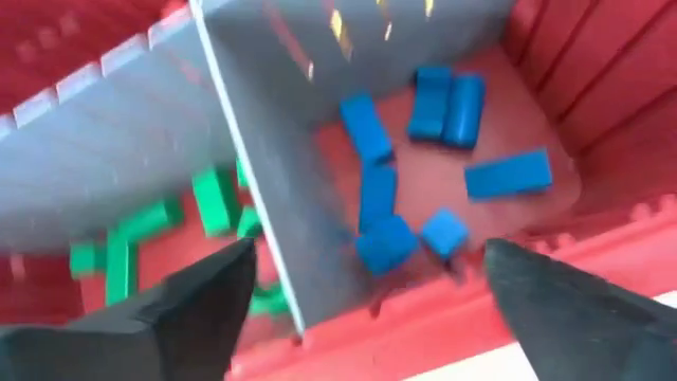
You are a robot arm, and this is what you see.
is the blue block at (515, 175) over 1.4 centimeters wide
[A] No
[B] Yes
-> B
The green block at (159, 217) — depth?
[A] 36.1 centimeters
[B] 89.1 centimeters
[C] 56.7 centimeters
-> A
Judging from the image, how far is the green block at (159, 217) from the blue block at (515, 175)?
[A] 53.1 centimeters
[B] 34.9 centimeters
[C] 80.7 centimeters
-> B
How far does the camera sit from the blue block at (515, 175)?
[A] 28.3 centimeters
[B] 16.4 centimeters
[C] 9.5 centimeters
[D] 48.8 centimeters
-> A
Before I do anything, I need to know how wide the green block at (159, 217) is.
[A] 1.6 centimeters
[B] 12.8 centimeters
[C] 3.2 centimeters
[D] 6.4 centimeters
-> C
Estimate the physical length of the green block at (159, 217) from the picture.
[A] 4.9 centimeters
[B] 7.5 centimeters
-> B
